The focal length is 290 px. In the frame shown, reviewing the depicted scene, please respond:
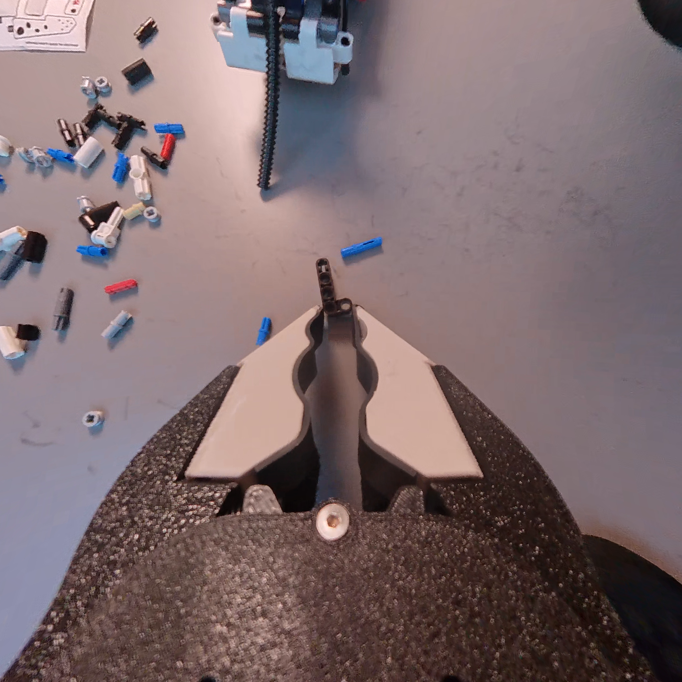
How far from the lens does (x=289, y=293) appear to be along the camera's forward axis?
0.161m

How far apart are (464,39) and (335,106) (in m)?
0.100

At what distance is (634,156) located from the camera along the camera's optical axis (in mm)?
177

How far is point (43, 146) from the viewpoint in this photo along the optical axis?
0.172m

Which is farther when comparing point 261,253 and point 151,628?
point 261,253

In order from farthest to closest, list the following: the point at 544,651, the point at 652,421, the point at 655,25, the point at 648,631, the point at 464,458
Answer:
the point at 655,25 > the point at 652,421 > the point at 648,631 > the point at 464,458 > the point at 544,651

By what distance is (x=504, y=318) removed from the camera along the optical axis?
0.160 metres

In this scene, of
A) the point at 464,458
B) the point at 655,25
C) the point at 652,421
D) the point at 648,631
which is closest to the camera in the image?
the point at 464,458

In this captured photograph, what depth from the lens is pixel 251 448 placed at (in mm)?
70

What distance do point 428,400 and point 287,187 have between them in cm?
15.1

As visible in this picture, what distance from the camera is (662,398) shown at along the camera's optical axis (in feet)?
0.503

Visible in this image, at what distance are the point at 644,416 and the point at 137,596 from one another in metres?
0.220

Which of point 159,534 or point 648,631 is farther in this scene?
point 648,631

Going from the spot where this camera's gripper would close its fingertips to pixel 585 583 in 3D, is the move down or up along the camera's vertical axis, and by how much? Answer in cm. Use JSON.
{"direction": "down", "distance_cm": 5.5}

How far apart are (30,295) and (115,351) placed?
0.058 m

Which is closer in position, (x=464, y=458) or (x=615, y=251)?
(x=464, y=458)

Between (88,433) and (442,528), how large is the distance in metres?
0.175

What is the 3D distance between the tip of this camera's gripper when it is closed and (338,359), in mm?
25

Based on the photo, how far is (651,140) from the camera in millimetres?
178

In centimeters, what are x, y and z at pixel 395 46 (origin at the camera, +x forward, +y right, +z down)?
(18.8, 3.6, -19.3)

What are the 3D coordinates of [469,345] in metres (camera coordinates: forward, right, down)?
(0.157, 0.071, 0.002)

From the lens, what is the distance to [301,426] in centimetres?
7.5

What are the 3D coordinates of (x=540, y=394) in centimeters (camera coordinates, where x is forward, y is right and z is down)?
(15.3, 10.7, 2.9)

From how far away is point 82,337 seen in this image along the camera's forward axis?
154mm

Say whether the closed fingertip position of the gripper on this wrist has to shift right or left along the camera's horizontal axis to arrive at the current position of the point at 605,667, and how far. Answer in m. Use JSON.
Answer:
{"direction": "right", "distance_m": 0.035}

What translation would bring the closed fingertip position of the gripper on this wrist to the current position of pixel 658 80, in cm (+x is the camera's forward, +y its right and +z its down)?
(3.3, 20.6, -15.4)

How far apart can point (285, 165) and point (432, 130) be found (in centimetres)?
9.4
